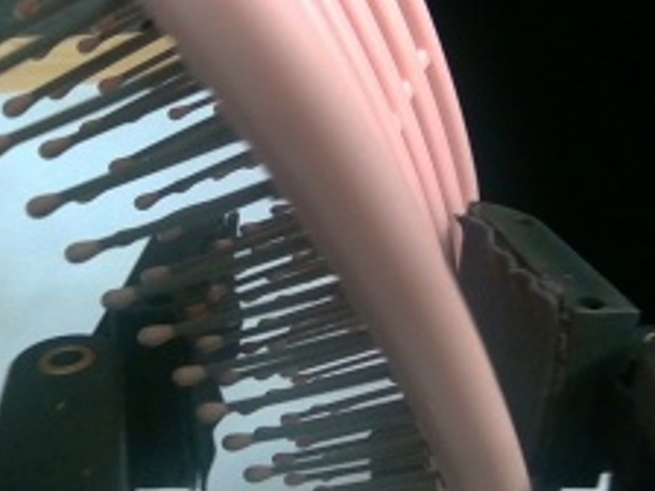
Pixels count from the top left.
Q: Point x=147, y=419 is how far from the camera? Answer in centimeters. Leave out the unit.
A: 8.2
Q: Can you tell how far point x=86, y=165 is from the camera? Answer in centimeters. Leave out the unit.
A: 35.4
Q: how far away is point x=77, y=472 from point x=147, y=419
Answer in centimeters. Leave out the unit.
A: 2.6
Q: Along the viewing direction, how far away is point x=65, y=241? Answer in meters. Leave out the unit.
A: 0.304
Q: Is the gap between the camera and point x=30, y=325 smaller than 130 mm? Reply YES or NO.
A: NO.
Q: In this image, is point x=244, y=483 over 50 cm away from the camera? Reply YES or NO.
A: NO.
